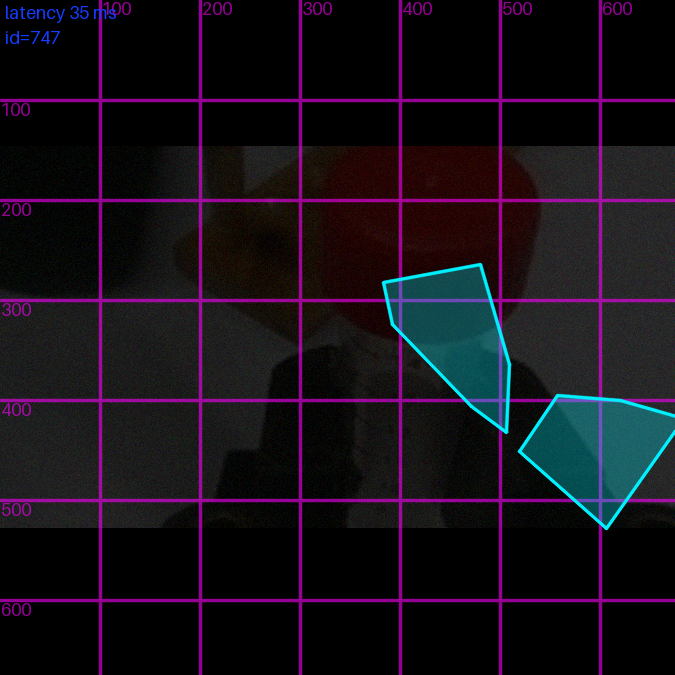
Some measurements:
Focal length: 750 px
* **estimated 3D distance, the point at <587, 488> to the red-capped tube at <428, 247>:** 1.3 inches
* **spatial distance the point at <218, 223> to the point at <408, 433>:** 9.1 inches
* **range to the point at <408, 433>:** 3.0 inches
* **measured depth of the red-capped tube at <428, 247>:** 2.2 inches
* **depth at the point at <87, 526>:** 9.1 inches
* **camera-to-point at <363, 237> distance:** 2.3 inches
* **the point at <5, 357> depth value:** 11.0 inches
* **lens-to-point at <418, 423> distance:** 3.0 inches
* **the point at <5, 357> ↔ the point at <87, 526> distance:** 3.3 inches
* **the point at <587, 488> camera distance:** 2.8 inches
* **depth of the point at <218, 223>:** 11.6 inches
